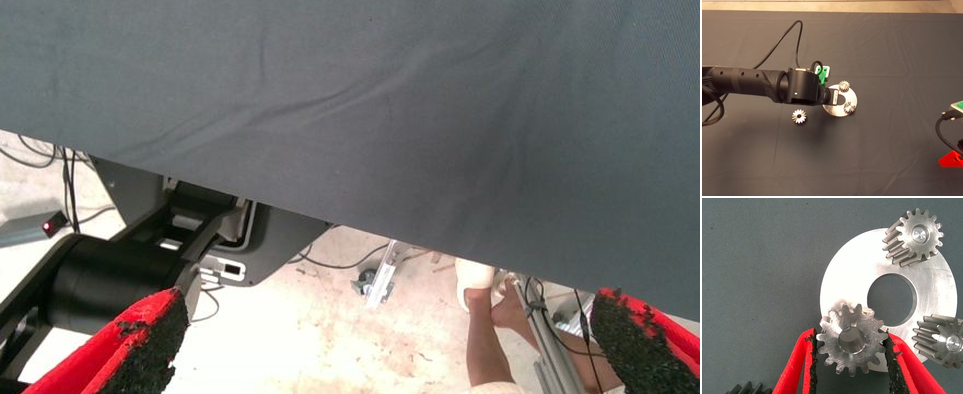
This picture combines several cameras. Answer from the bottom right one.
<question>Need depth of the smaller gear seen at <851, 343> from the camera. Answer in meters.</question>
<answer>0.089 meters</answer>
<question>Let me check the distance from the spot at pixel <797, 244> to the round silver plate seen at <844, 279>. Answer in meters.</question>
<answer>0.055 meters</answer>
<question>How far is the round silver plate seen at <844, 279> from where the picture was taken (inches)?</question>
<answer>5.8 inches</answer>
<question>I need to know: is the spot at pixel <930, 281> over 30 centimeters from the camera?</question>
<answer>No</answer>
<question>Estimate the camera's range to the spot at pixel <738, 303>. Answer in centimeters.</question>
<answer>14.4 centimeters</answer>
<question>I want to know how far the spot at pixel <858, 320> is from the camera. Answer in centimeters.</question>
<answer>8.8 centimeters</answer>
